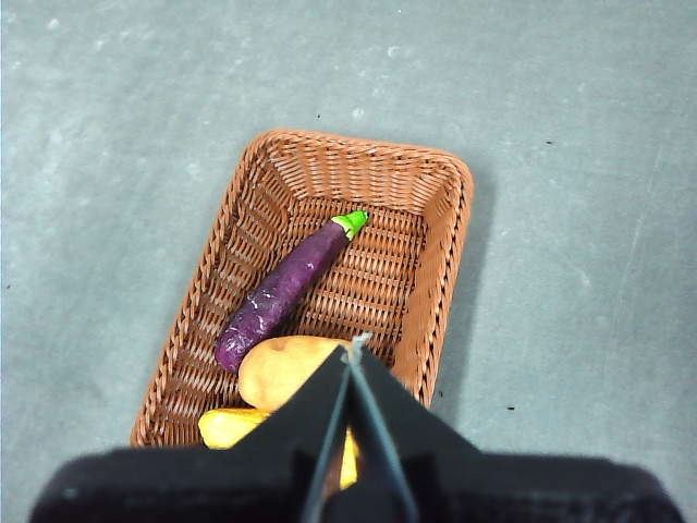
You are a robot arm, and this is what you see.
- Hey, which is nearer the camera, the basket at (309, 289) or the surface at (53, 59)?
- The basket at (309, 289).
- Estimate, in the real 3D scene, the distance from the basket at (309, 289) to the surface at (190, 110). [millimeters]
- 251 millimeters.
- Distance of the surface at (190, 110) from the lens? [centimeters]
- 52.0 centimeters.
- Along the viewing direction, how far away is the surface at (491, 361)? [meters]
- 0.390 meters.
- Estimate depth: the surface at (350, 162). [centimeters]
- 41.6 centimeters.
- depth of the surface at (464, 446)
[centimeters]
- 7.9 centimeters.
